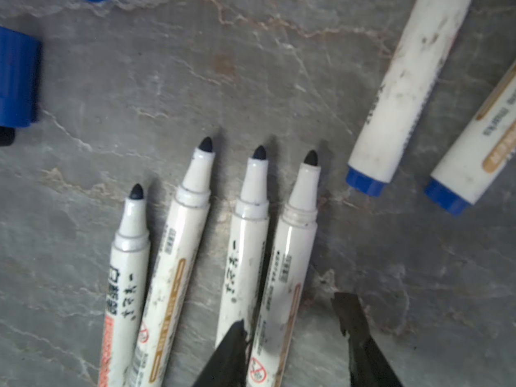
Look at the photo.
- Is the tool tip left of the labelled pen @ [249, 214]?
- No.
- how far is the labelled pen @ [249, 214] in front of gripper along the direction its pointing
- About 0.7 inches.
- Self-check: in my camera frame, up or down to aim at the labelled pen @ [249, 214]?
- Up.
